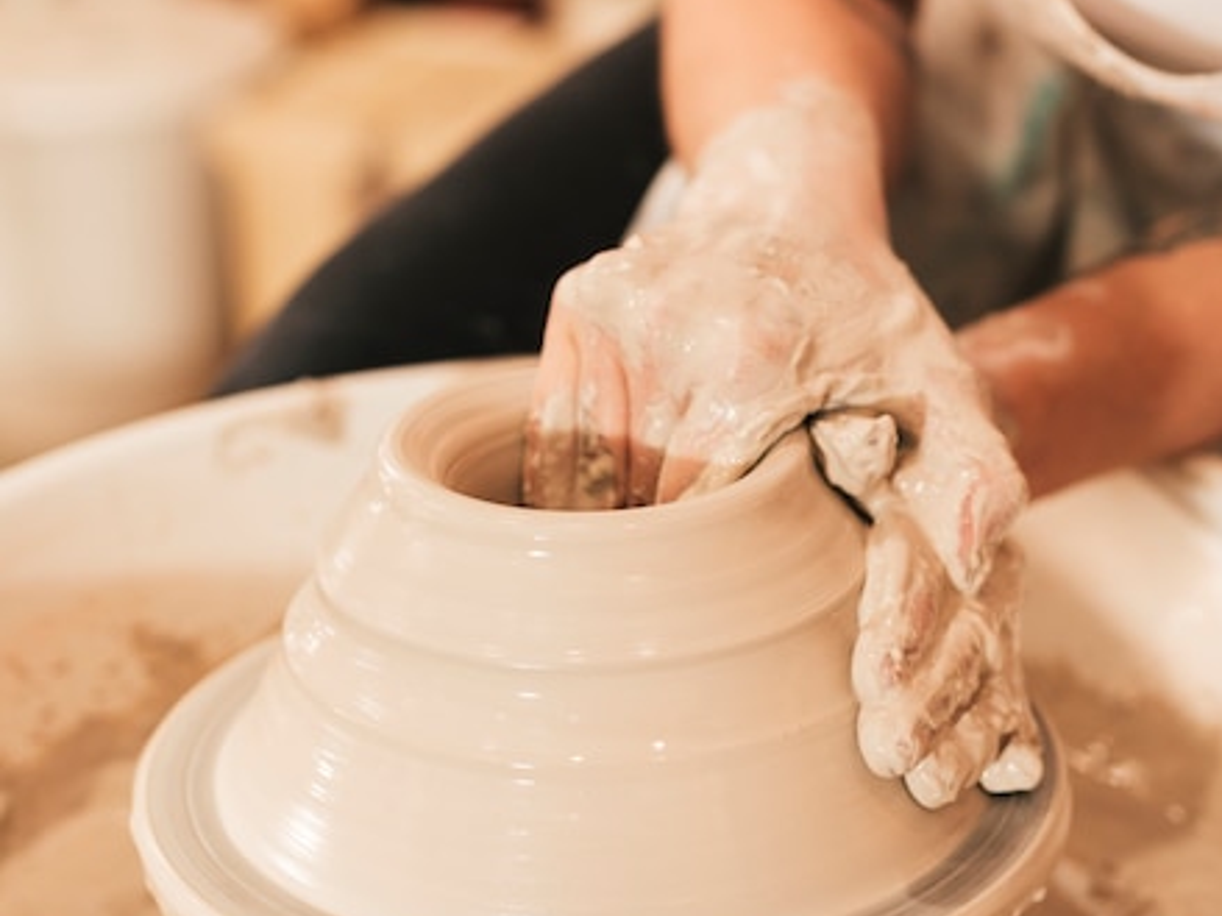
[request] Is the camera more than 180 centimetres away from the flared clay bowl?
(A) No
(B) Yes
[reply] A
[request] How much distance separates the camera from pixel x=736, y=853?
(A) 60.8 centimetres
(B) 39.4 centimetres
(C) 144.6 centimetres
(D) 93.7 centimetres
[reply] D
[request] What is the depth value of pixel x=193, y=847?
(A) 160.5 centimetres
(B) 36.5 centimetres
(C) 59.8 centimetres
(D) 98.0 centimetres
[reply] D
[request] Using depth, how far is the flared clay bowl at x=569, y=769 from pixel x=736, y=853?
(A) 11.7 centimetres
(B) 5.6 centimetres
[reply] B
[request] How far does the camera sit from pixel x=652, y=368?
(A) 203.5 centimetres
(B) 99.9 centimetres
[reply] B
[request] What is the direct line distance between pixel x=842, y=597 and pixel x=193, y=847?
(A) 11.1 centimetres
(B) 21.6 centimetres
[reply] B
